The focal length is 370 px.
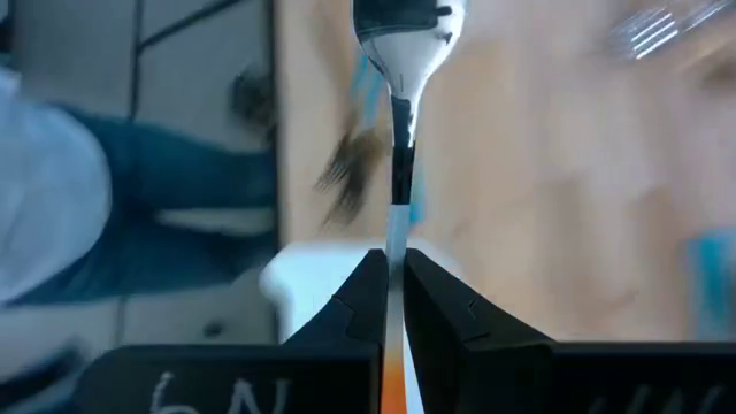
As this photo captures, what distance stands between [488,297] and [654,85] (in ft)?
0.624

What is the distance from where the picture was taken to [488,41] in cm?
31.6

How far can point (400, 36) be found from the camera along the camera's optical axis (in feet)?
0.276

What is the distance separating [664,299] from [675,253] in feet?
0.101

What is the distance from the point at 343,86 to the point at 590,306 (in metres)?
0.287

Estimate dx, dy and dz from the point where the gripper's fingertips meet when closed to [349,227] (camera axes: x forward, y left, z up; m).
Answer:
(0.247, 0.026, -0.003)

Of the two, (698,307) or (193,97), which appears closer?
(698,307)

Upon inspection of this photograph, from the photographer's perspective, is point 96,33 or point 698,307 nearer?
point 698,307

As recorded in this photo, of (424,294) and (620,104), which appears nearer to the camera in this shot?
(424,294)

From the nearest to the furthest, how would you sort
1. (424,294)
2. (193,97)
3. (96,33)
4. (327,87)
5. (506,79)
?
(424,294) → (506,79) → (327,87) → (193,97) → (96,33)

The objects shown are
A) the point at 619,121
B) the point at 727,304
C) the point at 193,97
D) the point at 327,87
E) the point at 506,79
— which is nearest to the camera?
the point at 727,304

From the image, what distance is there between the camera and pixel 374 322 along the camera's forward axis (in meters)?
0.064

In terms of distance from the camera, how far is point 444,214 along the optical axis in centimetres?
31.6

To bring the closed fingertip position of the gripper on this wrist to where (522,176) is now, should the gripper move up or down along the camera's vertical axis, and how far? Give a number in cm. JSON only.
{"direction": "up", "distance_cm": 4.0}

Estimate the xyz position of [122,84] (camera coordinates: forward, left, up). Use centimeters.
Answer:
(176.9, 115.8, 57.1)

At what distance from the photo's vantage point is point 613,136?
0.869 ft

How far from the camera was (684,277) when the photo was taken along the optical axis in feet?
0.778

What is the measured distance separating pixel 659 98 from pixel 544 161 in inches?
3.26

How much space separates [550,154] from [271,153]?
27.7cm

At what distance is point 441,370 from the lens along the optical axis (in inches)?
2.87

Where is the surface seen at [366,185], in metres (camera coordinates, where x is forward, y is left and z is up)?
(0.351, -0.001, 0.017)

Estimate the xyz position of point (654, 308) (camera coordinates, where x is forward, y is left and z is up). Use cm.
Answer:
(24.2, -18.9, -6.8)

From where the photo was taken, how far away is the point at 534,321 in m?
0.274

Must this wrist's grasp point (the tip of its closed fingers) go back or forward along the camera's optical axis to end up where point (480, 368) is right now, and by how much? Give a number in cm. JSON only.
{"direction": "back", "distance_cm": 5.3}

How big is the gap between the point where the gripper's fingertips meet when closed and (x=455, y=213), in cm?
21.2

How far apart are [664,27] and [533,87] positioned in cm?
9.0

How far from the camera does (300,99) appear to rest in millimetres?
403
